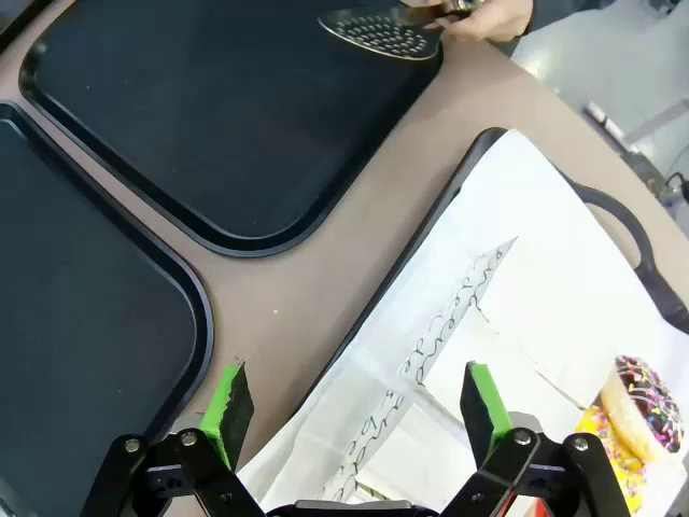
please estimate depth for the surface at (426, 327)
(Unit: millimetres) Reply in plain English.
The surface at (426, 327) is at a depth of 235 mm.
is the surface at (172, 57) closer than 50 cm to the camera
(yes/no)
yes
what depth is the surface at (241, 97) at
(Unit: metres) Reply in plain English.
The surface at (241, 97) appears at a camera distance of 0.267 m.
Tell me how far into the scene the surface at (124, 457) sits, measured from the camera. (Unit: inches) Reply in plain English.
The surface at (124, 457) lies at roughly 3.2 in from the camera.
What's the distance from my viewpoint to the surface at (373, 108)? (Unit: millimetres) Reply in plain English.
Along the camera's viewing axis, the surface at (373, 108) is 277 mm out.
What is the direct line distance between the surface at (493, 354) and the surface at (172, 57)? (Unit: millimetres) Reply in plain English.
The direct distance between the surface at (493, 354) and the surface at (172, 57) works out to 323 mm.
